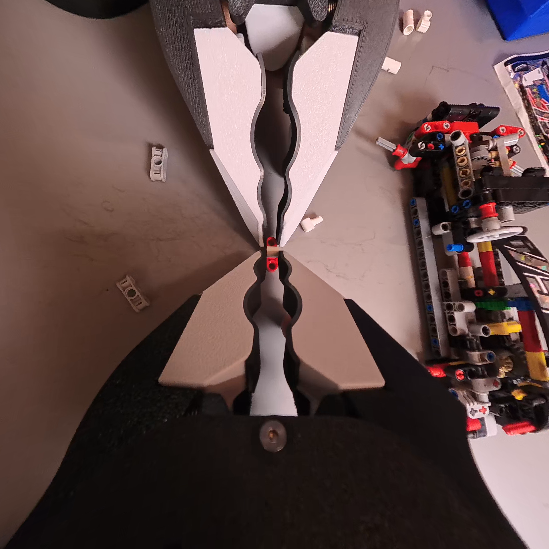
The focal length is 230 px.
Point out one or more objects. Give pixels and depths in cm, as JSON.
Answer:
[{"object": "booklet", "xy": [528, 89], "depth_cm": 21.6}, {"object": "blue bin", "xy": [522, 17], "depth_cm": 20.1}, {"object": "tan connector", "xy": [272, 251], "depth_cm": 14.5}]

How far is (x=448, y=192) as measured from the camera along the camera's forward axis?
17.0 cm

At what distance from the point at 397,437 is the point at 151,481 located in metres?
0.050

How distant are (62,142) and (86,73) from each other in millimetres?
53

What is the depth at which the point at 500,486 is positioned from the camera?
16.5 cm

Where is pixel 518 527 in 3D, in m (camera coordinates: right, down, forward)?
(0.173, 0.179, 0.163)

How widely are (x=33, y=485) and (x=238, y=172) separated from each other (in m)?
0.201

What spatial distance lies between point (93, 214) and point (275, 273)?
0.406 ft

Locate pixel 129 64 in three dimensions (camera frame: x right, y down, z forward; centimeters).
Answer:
(-10.3, -15.0, 16.5)

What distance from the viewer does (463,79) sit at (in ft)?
0.688

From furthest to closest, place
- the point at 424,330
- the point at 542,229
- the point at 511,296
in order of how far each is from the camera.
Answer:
the point at 542,229, the point at 424,330, the point at 511,296

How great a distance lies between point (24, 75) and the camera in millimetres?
153

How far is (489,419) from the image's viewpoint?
14.8cm

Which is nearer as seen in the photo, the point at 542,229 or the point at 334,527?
the point at 334,527

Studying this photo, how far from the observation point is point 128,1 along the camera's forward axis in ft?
0.538

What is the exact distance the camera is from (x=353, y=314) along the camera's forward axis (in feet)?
0.285

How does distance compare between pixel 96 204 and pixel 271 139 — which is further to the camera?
pixel 271 139

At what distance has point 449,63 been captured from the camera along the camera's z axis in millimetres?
210
